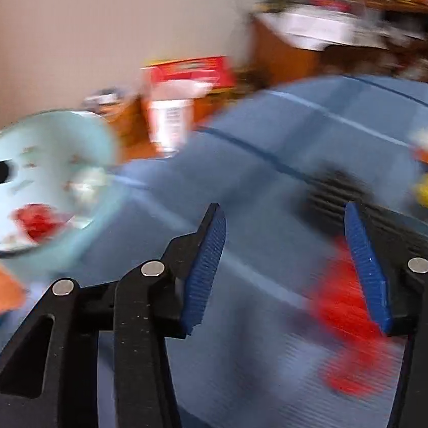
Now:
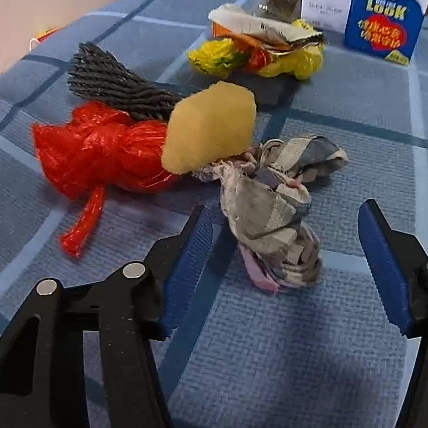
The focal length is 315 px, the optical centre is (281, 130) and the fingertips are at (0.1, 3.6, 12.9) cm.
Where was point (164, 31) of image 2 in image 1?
[367, 141]
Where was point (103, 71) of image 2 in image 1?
[354, 201]
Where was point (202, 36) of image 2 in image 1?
[403, 154]
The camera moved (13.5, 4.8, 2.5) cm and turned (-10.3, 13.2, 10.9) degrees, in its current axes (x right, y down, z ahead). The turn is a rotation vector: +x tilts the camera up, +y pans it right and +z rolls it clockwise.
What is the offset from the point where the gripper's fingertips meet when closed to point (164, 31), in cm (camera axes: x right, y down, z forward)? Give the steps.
Match in image 1: (367, 141)
Lens distortion: too large to triangulate
Estimated depth ≈ 30.4 cm
Right of the camera ≈ -12.4 cm
Down from the camera ≈ -10.5 cm
From the fingertips = (right, down, depth) - fingertips = (-12.4, -10.5, 30.4) - (0.1, 3.6, 12.9) = (-12.5, -14.1, 17.5) cm
Between the fingers? no
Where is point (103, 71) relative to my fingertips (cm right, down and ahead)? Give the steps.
Match in image 1: (354, 201)
Lens distortion: too large to triangulate
Estimated depth ≈ 19.9 cm
Right of the camera ≈ -12.9 cm
Down from the camera ≈ -4.2 cm
From the fingertips = (right, down, depth) - fingertips = (-12.9, -4.2, 19.9) - (0.1, 3.6, 12.9) = (-13.0, -7.8, 7.0) cm
Between the fingers? no
